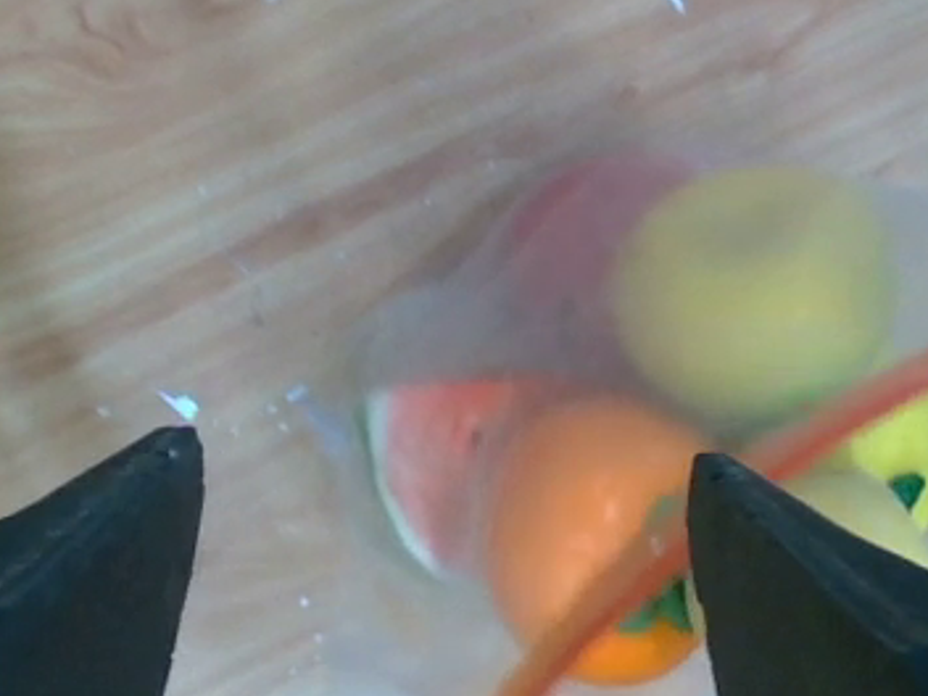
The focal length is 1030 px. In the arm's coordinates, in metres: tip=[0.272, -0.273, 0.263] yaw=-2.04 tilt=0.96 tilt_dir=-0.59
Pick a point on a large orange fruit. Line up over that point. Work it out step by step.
Large orange fruit: pixel (597, 470)
Going straight down, the gripper lands at: (338, 429)
Gap right in the image: about 0.062 m
Gap up in the image: about -0.007 m
Image right, in the arm's axes = (cos(yaw), sin(yaw)) = (cos(-2.04), sin(-2.04)) = (-0.452, -0.892)
Image up, in the arm's axes = (-sin(yaw), cos(yaw)) = (0.892, -0.452)
Move = gap right * image right + gap up * image up = 0.062 * (-0.452, -0.892) + (-0.007) * (0.892, -0.452) = (-0.034, -0.052) m
New position = tip + move = (0.272, -0.273) + (-0.034, -0.052) = (0.238, -0.325) m
Distance to move = sqrt((-0.034)^2 + (-0.052)^2) = 0.062 m
Lined up already (within 0.02 m)? 0.062 >= 0.02, so no
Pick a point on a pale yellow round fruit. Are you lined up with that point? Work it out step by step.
Pale yellow round fruit: pixel (755, 275)
Going straight down, the gripper lands at: (338, 429)
Gap right in the image: about 0.099 m
Gap up in the image: about 0.046 m
Image right, in the arm's axes = (cos(yaw), sin(yaw)) = (cos(-2.04), sin(-2.04)) = (-0.452, -0.892)
Image up, in the arm's axes = (-sin(yaw), cos(yaw)) = (0.892, -0.452)
Move = gap right * image right + gap up * image up = 0.099 * (-0.452, -0.892) + 0.046 * (0.892, -0.452) = (-0.004, -0.109) m
New position = tip + move = (0.272, -0.273) + (-0.004, -0.109) = (0.268, -0.382) m
Distance to move = sqrt((-0.004)^2 + (-0.109)^2) = 0.109 m
Lined up (within 0.02 m)? 0.109 >= 0.02, so no
